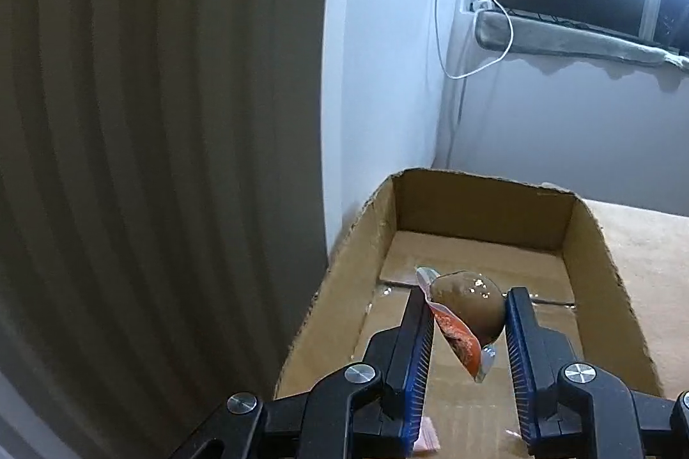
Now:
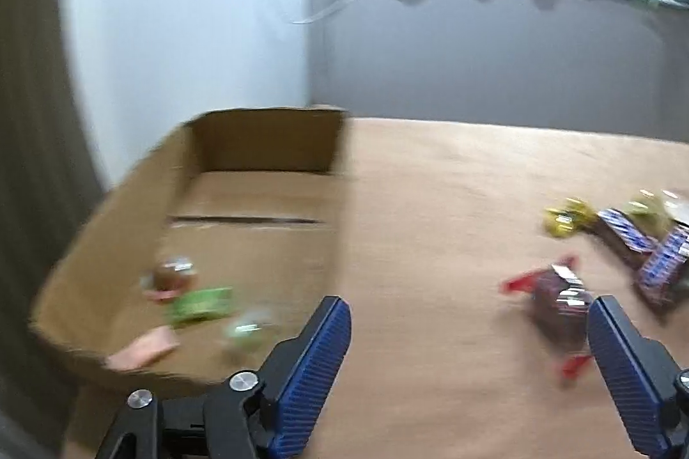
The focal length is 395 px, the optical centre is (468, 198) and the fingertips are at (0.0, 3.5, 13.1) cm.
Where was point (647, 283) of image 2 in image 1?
out of view
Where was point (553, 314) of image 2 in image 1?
out of view
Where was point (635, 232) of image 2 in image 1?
out of view
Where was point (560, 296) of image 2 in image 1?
out of view
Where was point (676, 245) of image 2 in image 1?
out of view
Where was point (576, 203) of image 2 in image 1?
out of view
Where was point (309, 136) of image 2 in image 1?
[530, 213]
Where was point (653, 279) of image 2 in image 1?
out of view
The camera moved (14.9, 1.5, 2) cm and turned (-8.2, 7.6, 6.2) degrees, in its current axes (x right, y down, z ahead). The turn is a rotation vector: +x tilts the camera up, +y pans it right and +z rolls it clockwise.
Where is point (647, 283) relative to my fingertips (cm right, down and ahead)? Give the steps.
Match in image 1: out of view, so can't triangulate
Estimated depth ≈ 25.3 cm
Right of the camera ≈ 12.6 cm
Down from the camera ≈ 6.0 cm
From the fingertips = (right, down, depth) − fingertips = (12.6, 6.0, 25.3) − (0.0, 3.5, 13.1) = (12.6, 2.5, 12.2) cm
Between the fingers? no
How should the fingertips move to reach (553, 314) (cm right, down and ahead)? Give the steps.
Match in image 1: out of view, so can't triangulate
Estimated depth ≈ 22.4 cm
Right of the camera ≈ 5.1 cm
Down from the camera ≈ 6.9 cm
From the fingertips = (right, down, depth) − fingertips = (5.1, 6.9, 22.4) − (0.0, 3.5, 13.1) = (5.1, 3.4, 9.3) cm
Between the fingers? no
